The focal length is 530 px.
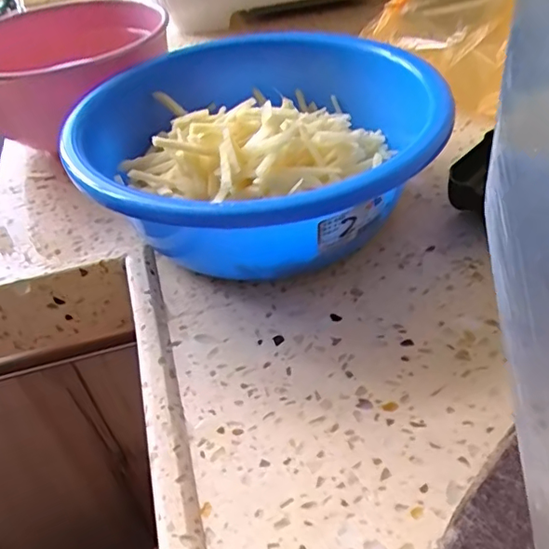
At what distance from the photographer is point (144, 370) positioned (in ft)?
0.765

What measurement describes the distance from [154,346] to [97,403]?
19.0 cm

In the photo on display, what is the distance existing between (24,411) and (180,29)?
409 millimetres

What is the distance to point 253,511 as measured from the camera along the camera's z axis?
18.8 centimetres

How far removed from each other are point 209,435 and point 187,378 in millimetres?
32

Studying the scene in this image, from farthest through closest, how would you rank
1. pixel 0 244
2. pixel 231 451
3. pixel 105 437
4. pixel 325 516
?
pixel 105 437
pixel 0 244
pixel 231 451
pixel 325 516

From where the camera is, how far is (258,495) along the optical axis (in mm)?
192

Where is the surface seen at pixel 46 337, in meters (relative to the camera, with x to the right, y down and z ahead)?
(-0.135, 0.037, 0.316)

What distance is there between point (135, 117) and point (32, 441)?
10.24 inches

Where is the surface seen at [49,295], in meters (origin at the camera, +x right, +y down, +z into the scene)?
(-0.124, 0.012, 0.294)

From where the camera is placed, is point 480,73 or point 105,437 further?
point 105,437

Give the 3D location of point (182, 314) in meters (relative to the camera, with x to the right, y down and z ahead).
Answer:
(-0.045, 0.020, 0.264)

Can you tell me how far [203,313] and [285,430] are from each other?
7.8cm

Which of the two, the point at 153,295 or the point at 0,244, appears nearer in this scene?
the point at 153,295

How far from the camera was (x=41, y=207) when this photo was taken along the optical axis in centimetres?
35.1

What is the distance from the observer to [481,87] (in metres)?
0.364

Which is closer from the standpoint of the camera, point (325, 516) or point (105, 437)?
point (325, 516)

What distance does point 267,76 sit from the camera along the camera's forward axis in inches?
14.28

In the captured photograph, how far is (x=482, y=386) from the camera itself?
8.59 inches

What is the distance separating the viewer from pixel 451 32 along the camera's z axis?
0.342m

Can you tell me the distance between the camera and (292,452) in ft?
0.663

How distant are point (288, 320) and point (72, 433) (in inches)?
10.04

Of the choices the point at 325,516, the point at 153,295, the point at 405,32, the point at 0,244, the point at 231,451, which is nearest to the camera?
the point at 325,516
